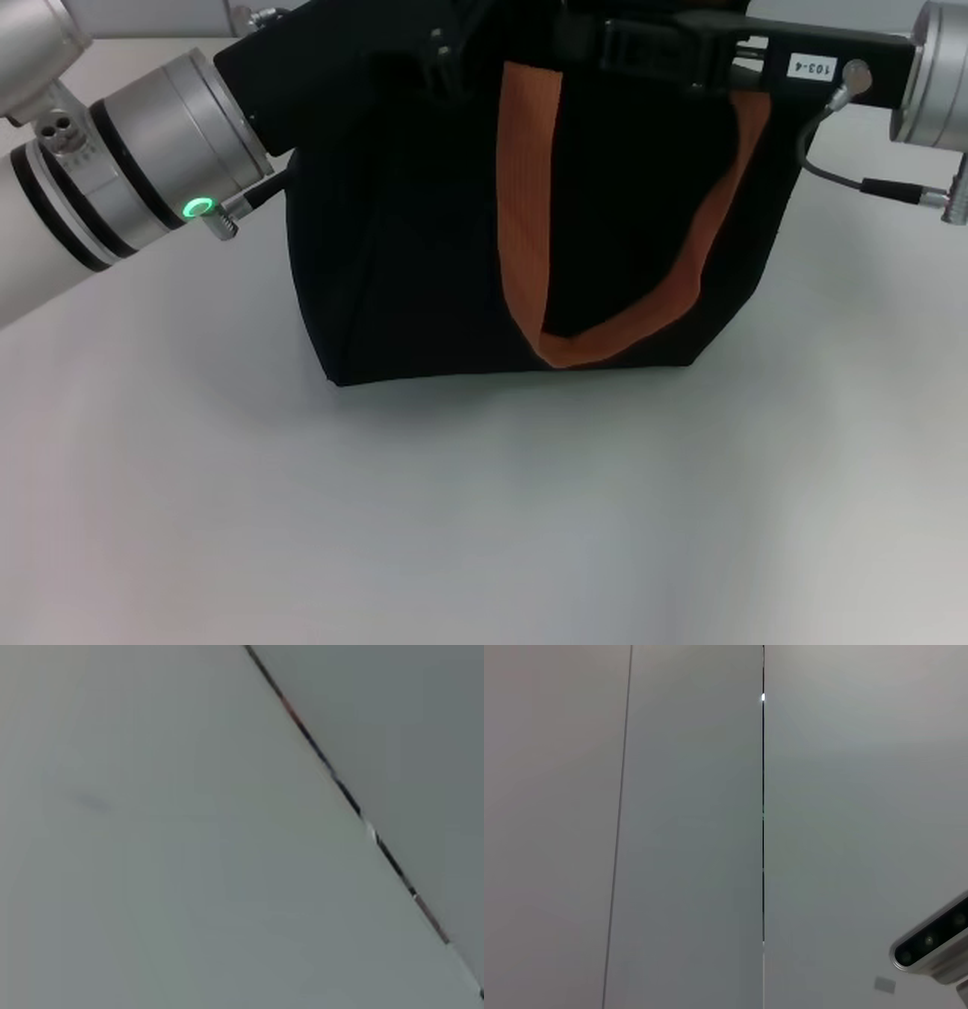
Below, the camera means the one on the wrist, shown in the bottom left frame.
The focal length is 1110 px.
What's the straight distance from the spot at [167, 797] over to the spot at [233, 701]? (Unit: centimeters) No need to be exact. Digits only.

9

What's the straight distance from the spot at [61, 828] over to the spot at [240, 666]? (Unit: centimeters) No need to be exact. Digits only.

18

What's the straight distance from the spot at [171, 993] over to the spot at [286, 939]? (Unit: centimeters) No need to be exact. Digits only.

9

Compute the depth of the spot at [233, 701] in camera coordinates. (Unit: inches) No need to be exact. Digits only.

33

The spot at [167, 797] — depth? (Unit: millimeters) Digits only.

827

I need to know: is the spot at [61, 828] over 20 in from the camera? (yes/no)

yes

